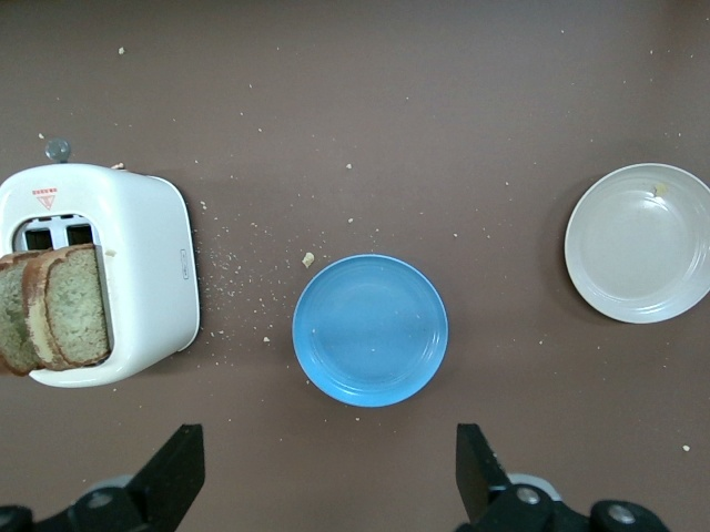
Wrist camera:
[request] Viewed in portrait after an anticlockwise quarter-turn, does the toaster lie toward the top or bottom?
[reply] Bottom.
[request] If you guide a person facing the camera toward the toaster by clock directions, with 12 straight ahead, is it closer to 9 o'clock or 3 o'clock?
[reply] 3 o'clock.
